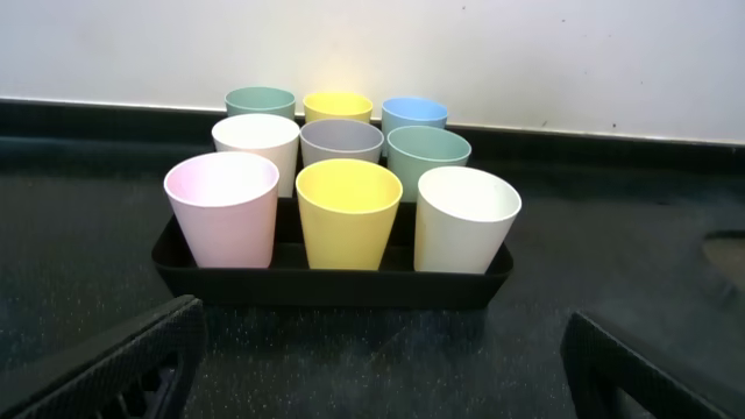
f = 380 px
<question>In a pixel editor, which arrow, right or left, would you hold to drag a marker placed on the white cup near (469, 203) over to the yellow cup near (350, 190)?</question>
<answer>Left</answer>
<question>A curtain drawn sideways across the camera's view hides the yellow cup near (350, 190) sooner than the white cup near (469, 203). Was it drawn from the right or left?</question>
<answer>Left</answer>
